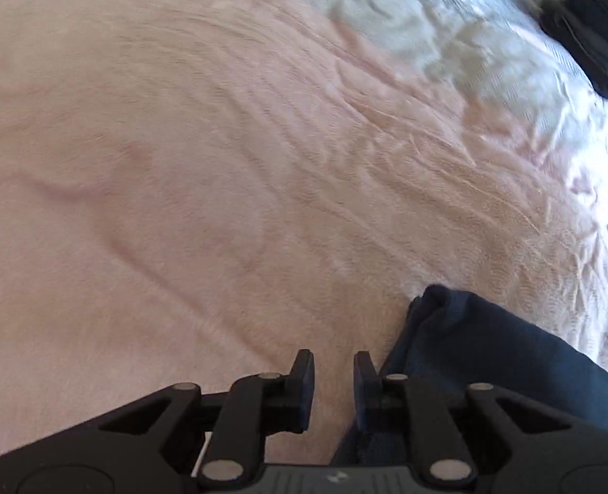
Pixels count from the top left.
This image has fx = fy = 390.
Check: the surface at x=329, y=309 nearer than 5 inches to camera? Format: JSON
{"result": false}
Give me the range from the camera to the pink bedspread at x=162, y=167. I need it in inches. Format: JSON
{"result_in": 10.0}
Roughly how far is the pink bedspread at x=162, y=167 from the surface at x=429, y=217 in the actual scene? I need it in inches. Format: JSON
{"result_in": 7.4}
